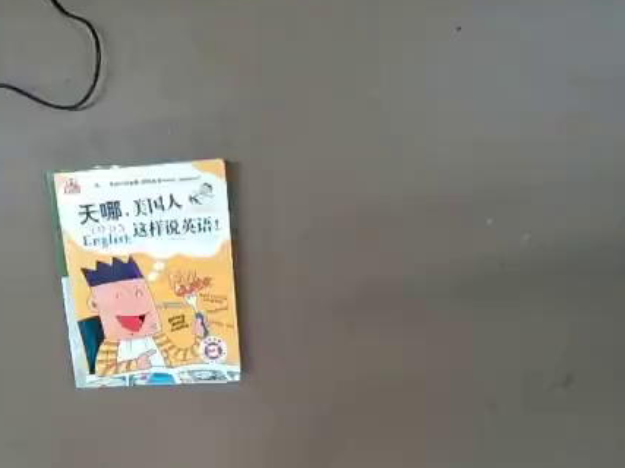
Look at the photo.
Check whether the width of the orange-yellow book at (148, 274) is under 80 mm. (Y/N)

N

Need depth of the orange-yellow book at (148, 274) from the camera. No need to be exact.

about 593 mm

